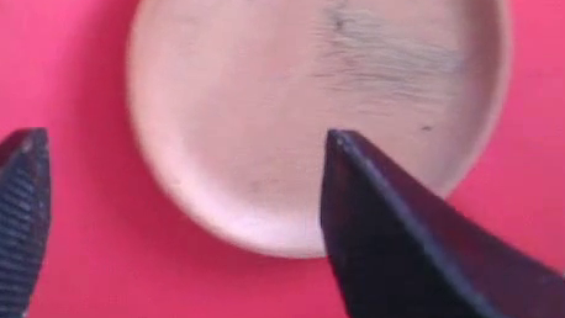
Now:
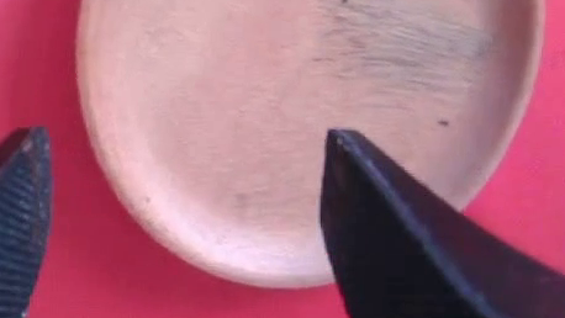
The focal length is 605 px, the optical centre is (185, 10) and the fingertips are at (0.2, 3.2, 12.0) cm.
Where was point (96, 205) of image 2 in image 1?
[140, 187]
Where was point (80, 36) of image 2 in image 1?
[128, 56]
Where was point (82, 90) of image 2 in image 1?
[127, 97]
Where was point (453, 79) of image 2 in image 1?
[433, 92]
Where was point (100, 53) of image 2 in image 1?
[143, 69]
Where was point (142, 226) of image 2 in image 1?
[174, 204]
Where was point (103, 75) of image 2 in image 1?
[144, 86]
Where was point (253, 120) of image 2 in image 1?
[265, 122]
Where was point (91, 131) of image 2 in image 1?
[134, 128]
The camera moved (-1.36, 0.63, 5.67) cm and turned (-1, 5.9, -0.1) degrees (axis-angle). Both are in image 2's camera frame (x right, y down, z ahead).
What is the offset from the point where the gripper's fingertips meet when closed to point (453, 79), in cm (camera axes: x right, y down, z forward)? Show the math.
Match in image 1: (433, 92)
Lens distortion: small
Corrected for the turn = (433, 92) rotated by (1, -5.9, 0.1) degrees = (362, 79)
Disparity in x = 362 − 453 = -91 px
Pixels from centre = 362 − 185 = 177 px
Depth = (focal length × move right − pixels from centre × move ahead) / disparity = (605 × (-1.36) − 177 × 5.67) / (-91) = (-822.8 − 1003.59) / (-91) = -1826.39 / (-91) = 20.1 cm
Right of the camera = (x − centre x) × depth / focal length = (453 − 185) × 20.1 / 605 = 8.9 cm
Down from the camera = (y − centre y) × depth / focal length = (79 − 10) × 20.1 / 605 = 2.3 cm
Offset = (right, down, depth) − fingertips = (8.9, 2.3, 20.1) − (0.2, 3.2, 12.0) = (8.7, -0.9, 8.1) cm
Would closing now pinch that exact spot? no
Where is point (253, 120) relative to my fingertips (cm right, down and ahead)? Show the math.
Match in image 1: (265, 122)
Lens distortion: small
Corrected for the turn = (265, 122) rotated by (1, -5.9, 0.1) degrees = (202, 110)
Disparity in x = 202 − 253 = -51 px
Pixels from centre = 202 − 185 = 17 px
Depth = (focal length × move right − pixels from centre × move ahead) / disparity = (605 × (-1.36) − 17 × 5.67) / (-51) = (-822.8 − 96.39) / (-51) = -919.19 / (-51) = 18.0 cm
Right of the camera = (x − centre x) × depth / focal length = (253 − 185) × 18.0 / 605 = 2.0 cm
Down from the camera = (y − centre y) × depth / focal length = (120 − 10) × 18.0 / 605 = 3.3 cm
Offset = (right, down, depth) − fingertips = (2.0, 3.3, 18.0) − (0.2, 3.2, 12.0) = (1.8, 0.1, 6.0) cm
Would closing now pinch that exact spot? no
